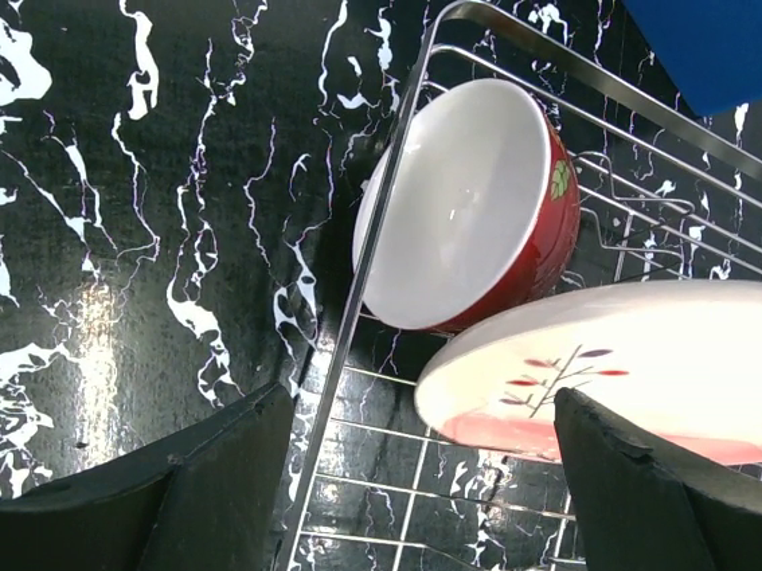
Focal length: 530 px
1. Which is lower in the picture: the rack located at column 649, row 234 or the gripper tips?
the gripper tips
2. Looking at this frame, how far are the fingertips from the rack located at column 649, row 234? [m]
0.311
